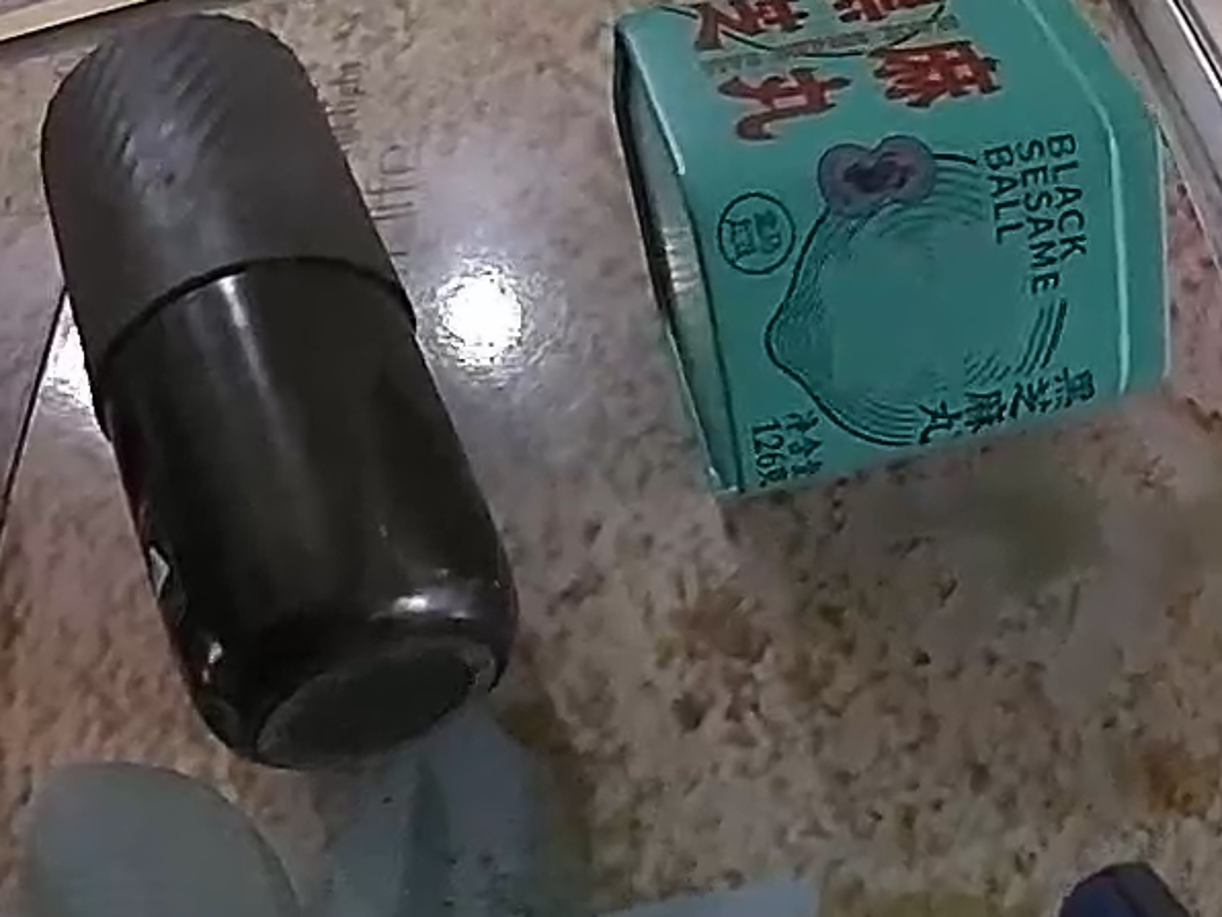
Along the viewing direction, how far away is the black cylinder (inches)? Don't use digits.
Nine inches.
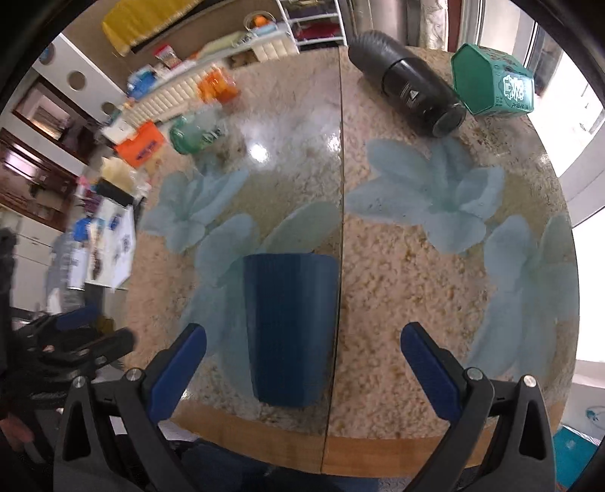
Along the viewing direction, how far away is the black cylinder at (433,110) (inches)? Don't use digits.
Seven inches.
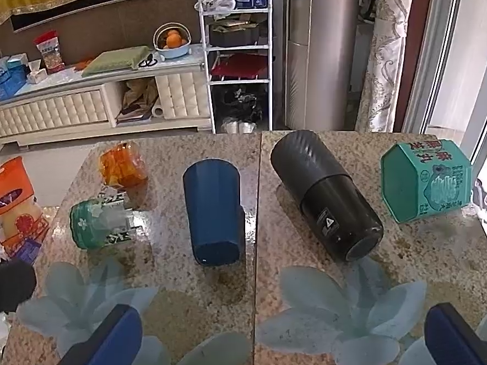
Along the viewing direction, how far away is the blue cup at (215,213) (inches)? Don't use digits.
Fifteen inches.
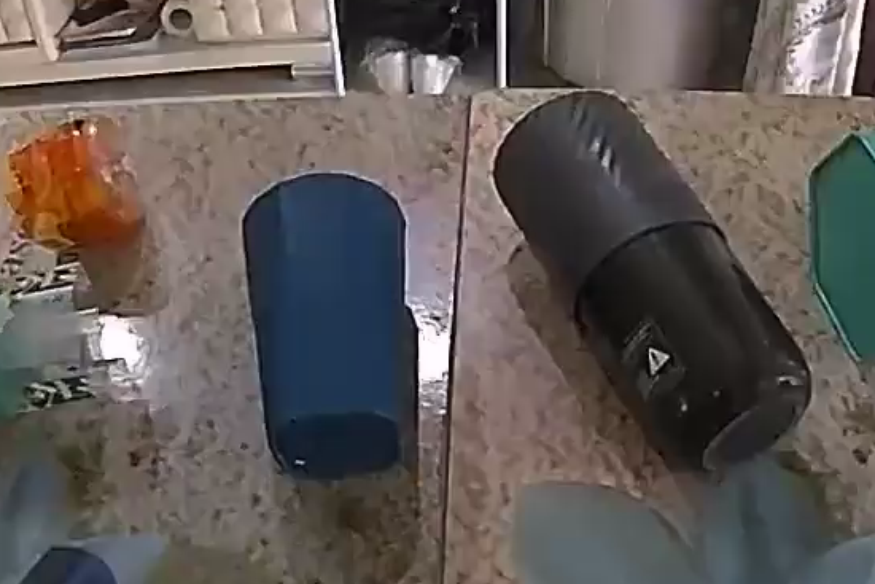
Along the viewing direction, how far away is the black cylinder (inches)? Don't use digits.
Fifteen inches.
